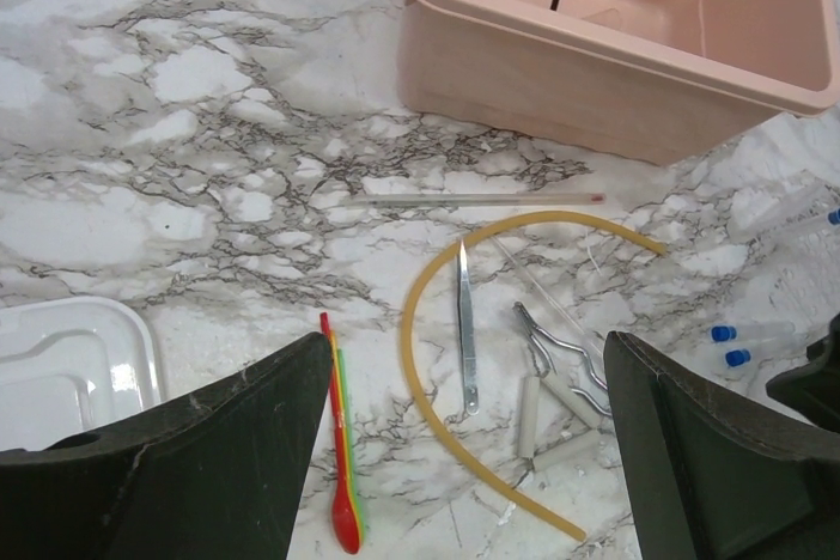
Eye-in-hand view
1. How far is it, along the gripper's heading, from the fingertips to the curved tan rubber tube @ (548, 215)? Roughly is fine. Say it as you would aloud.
twenty-one centimetres
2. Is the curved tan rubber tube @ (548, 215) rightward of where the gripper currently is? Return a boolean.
true
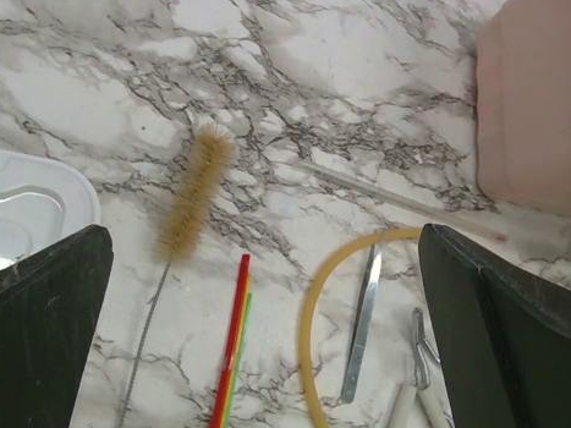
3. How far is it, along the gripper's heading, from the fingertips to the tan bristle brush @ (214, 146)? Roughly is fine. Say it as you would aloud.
sixteen centimetres
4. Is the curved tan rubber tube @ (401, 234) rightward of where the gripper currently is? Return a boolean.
true
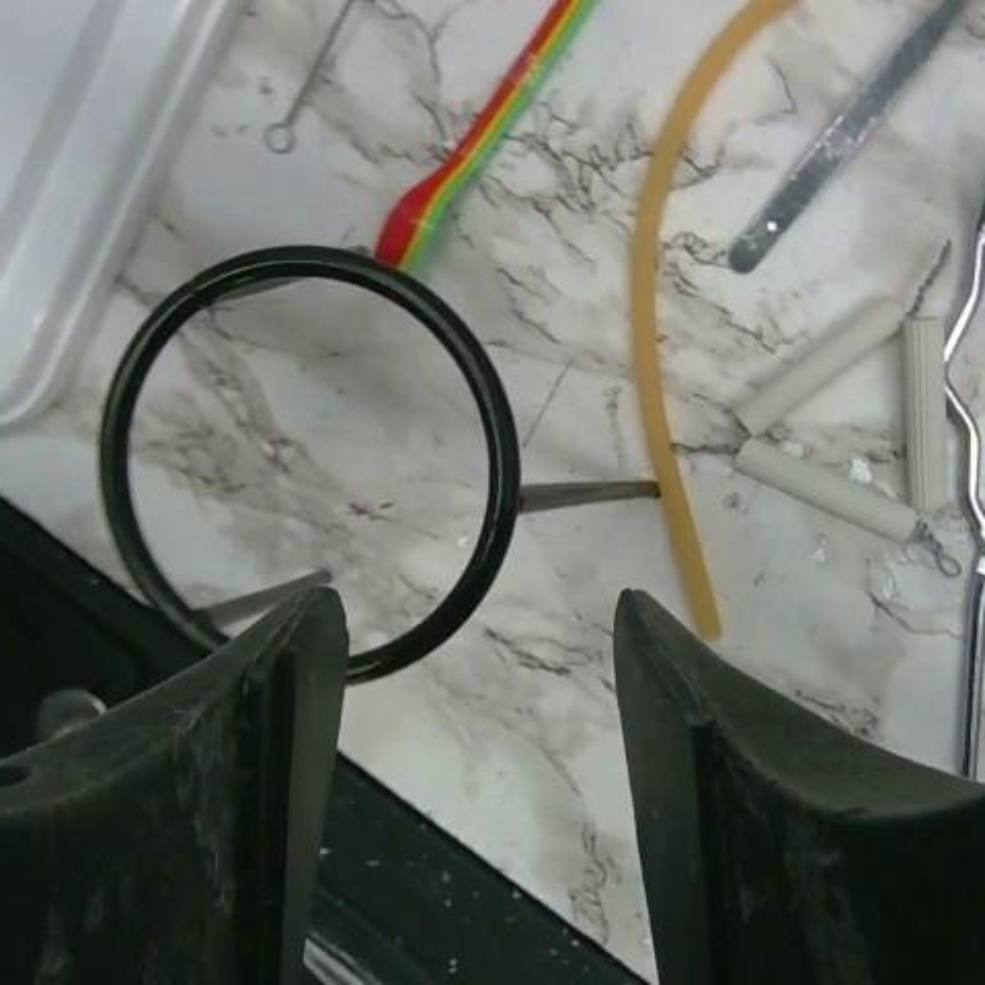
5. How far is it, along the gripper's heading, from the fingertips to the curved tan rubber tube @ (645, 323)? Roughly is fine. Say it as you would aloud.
thirteen centimetres
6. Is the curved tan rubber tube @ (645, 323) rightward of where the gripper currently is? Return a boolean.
true
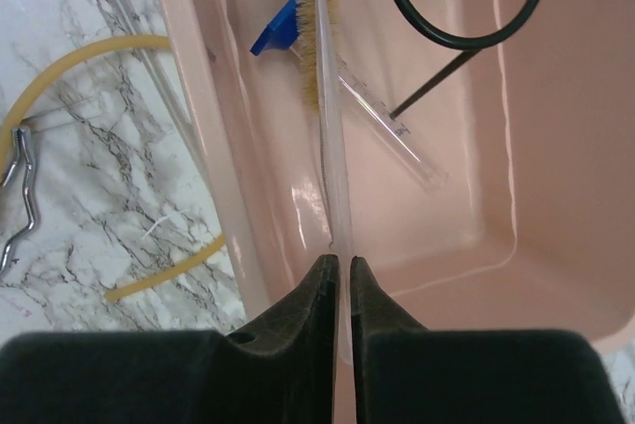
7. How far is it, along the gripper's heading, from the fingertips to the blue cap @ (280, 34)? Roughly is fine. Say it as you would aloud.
fifteen centimetres
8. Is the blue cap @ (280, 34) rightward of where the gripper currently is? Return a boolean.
false
